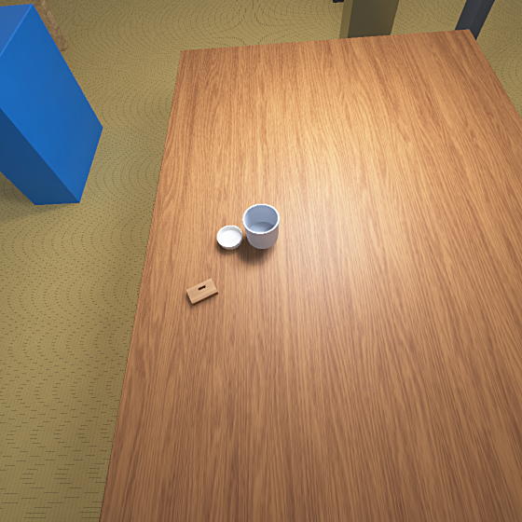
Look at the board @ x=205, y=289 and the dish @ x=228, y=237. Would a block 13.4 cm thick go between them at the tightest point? No.
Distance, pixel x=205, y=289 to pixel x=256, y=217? 23.4 cm.
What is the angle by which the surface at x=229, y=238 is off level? 0 deg.
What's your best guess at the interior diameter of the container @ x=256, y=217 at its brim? 8.5 cm.
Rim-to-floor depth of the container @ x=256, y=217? 7.0 cm.
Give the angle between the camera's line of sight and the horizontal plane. 61 deg.
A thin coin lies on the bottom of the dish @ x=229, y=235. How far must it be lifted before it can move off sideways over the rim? 1.7 cm.
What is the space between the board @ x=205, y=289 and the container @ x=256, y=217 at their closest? 13.8 cm.
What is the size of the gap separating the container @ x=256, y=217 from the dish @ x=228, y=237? 1.0 cm.
